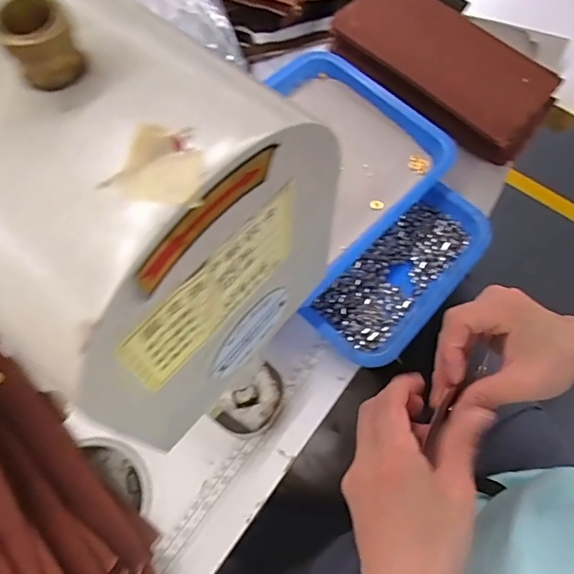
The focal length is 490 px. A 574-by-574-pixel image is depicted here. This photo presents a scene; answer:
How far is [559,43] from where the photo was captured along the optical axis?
0.586 metres

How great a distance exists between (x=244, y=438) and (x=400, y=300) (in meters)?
0.209

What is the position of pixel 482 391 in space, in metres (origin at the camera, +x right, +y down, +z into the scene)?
(0.141, 0.075, 0.344)

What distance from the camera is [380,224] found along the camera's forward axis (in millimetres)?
488

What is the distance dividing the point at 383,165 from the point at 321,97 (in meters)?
0.116

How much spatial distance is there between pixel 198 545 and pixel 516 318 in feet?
1.043

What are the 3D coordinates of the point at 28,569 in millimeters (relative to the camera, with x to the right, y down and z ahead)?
(-183, 201, 363)

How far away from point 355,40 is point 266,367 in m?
0.396

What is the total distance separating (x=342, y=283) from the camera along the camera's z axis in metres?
0.511

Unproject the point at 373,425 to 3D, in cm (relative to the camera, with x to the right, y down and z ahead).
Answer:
(5.8, 9.2, 32.2)

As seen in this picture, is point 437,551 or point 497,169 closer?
point 437,551

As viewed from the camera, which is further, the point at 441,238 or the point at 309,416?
the point at 441,238

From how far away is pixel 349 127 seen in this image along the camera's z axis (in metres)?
0.542

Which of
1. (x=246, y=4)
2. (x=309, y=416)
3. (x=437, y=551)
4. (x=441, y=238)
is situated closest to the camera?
(x=437, y=551)

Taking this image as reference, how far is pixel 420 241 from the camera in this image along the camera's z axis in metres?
0.527

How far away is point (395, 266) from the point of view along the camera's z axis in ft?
1.712

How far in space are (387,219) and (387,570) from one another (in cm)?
30.9

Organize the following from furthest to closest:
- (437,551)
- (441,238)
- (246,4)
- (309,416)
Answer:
(246,4)
(441,238)
(309,416)
(437,551)

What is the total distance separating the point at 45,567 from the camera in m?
0.365

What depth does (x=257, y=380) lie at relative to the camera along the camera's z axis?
0.485 metres

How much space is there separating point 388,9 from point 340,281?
1.121 feet

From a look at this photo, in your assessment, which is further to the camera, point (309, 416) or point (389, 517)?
point (309, 416)

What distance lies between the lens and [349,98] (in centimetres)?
56.0
